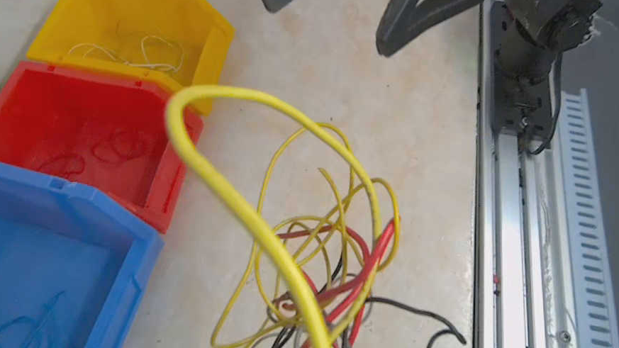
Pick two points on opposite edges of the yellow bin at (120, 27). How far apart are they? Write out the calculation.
Actual size ≈ 18.5 cm
Opposite edges: (52, 11), (227, 51)
Size in pixels = √((227 - 52)² + (51 - 11)²) = 180 px
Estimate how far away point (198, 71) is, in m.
0.510
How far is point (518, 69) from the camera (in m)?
0.554
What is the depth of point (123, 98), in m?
0.476
